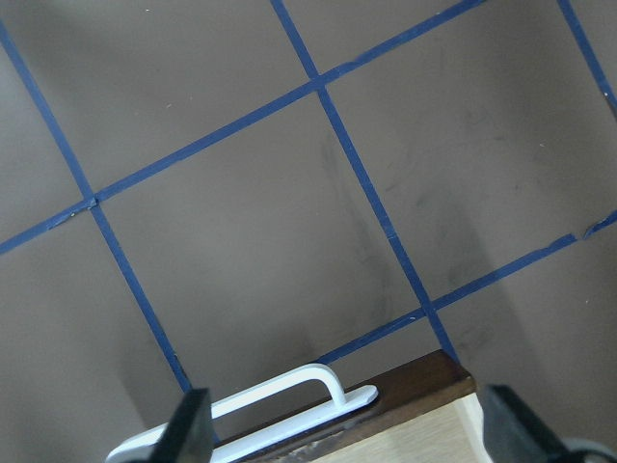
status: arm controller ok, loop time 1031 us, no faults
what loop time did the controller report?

The reported loop time is 1031 us.

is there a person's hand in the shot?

No, there's no hand visible.

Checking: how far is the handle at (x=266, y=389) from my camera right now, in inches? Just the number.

11.6

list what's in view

A tiled floor with blue lines, a wooden piece with dark brown and pale faces, a white handle, and dark gripper fingers at the bottom edge.

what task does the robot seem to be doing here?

It looks like the gripper is reaching for or holding a wooden piece with a white handle, maybe to open or move it.

